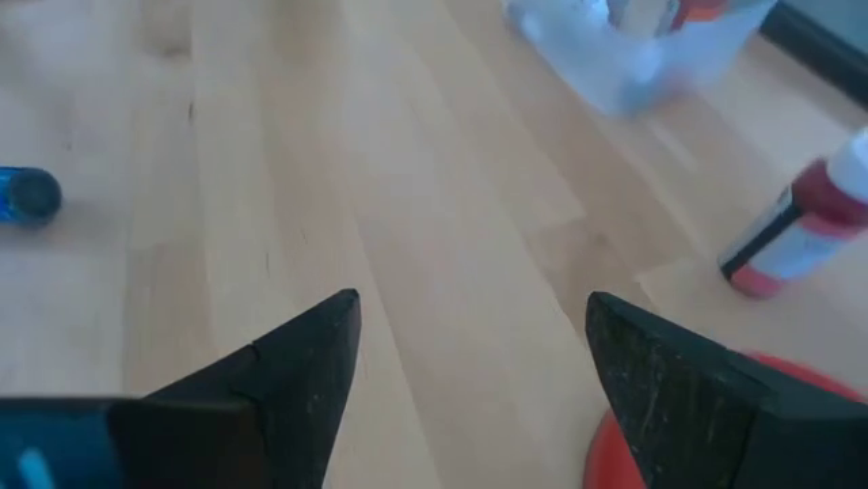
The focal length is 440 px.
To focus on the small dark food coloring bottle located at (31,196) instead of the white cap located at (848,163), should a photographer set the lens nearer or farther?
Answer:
Farther.
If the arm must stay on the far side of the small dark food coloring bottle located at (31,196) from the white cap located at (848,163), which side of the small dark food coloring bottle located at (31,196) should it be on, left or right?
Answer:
Left.
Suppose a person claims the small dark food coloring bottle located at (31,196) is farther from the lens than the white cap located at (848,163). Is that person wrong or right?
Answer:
Right.
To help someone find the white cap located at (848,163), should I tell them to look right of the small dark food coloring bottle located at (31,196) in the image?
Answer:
Yes.
